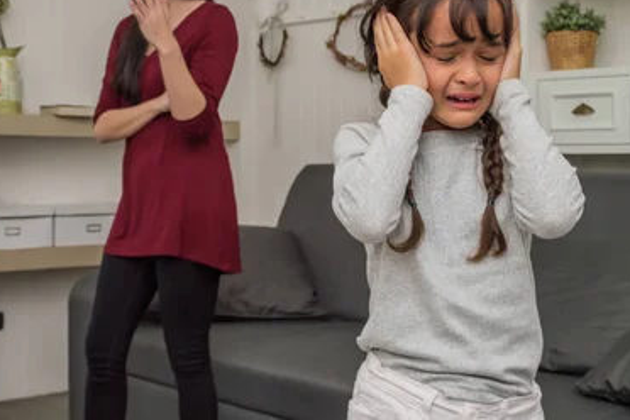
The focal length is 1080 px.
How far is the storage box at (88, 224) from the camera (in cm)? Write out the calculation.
Endpoints: (53, 224), (112, 223)
Physical size ~ 19.8 cm
Size in the image = sqrt((112 - 53)**2 + (224 - 223)**2) = 59 px
Depth = focal length * physical size / size in the image = 1080 * 19.8 / 59 = 362.4 cm
